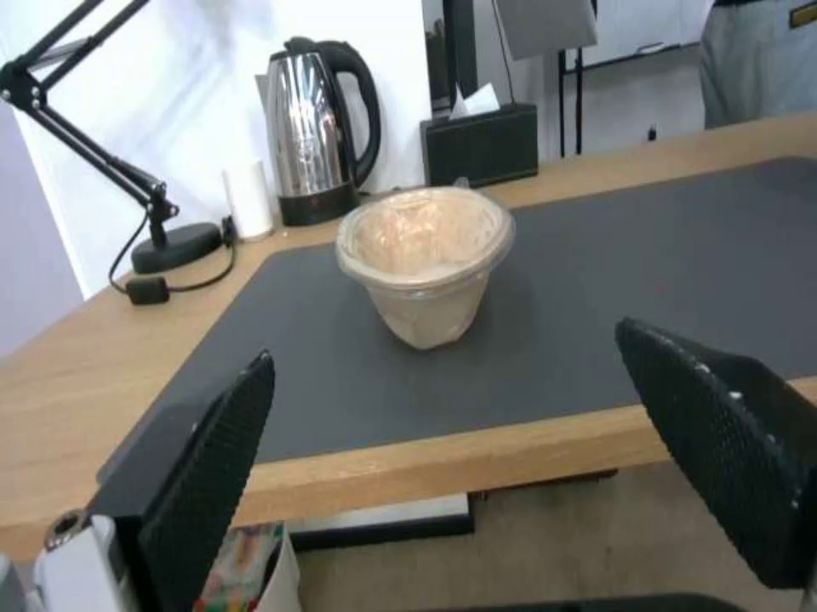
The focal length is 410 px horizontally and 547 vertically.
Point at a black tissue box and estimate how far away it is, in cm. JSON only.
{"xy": [489, 147], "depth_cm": 70.5}
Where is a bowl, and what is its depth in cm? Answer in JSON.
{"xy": [424, 249], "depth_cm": 41.0}
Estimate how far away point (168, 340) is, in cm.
41.6
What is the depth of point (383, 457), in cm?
22.9
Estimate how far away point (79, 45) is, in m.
0.560
